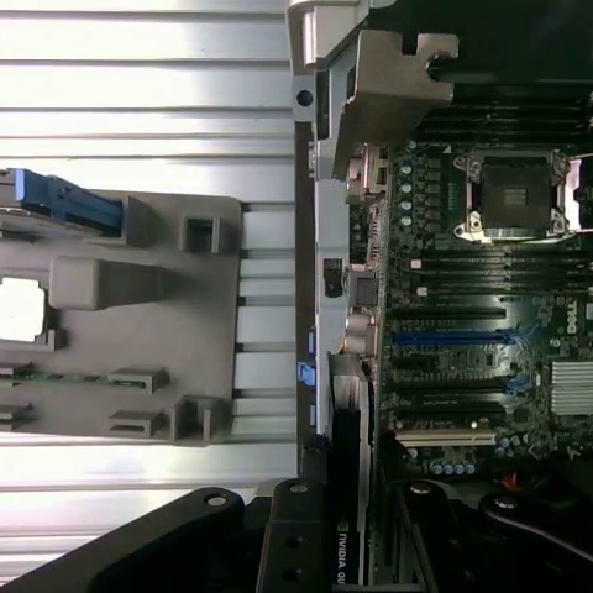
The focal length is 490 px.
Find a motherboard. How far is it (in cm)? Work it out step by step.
Pixel: (529, 266)
Edge pixels: (522, 105), (540, 459)
Apparent size = √((540 - 522)² + (459 - 105)²) = 354 px
True size ≈ 29.0 cm
Distance from the camera = focal length · true size / apparent size = 490 · 29.0 / 354 = 40.1 cm
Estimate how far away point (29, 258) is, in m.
0.401
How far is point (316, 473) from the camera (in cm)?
11.8
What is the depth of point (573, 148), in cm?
39.6
